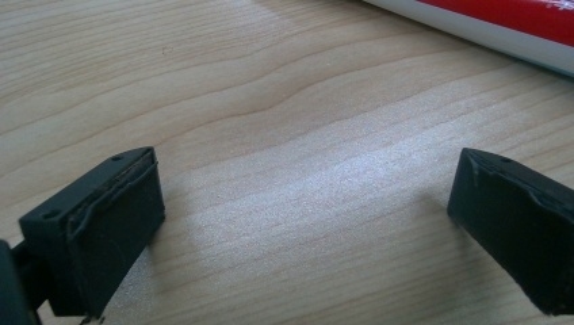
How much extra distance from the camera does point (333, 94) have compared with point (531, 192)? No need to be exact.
About 6 cm.
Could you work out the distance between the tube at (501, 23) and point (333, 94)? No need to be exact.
About 7 cm.
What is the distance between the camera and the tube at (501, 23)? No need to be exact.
About 11 cm.
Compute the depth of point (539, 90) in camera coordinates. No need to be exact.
About 12 cm.
